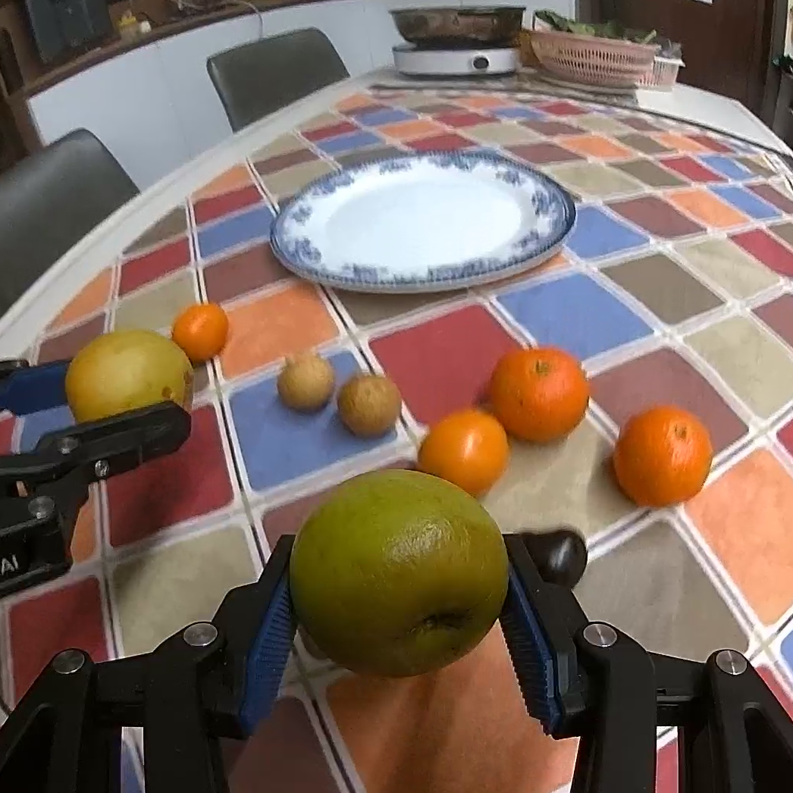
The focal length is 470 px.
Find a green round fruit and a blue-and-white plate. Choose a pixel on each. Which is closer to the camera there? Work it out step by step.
Green round fruit: pixel (398, 566), depth ~ 8.5 cm
Blue-and-white plate: pixel (436, 220), depth ~ 31.2 cm
Compare the depths: 8.5 < 31.2
Answer: green round fruit
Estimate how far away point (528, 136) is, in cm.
43.6
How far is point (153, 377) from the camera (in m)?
0.138
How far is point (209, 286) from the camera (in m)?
0.300
